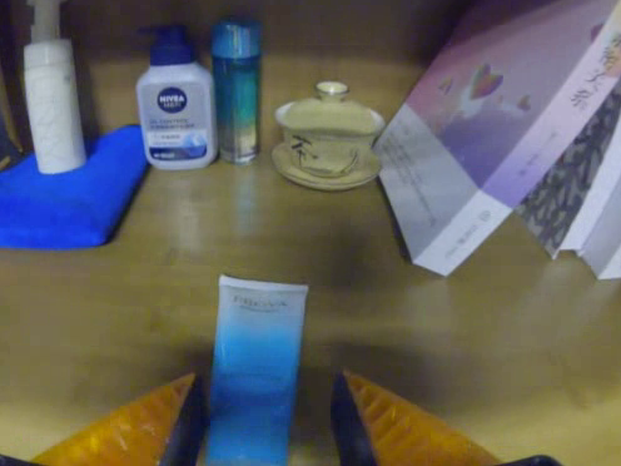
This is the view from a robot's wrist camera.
Input: Let me know the depth of the folded blue cloth at 53,203.
Output: 24.6 centimetres.
Input: Tell me if the lidded teacup at 328,130 would slide into a 2.9 centimetres opening without touching the sides.
Output: No.
Input: the depth at the lidded teacup at 328,130?
Output: 27.4 centimetres.
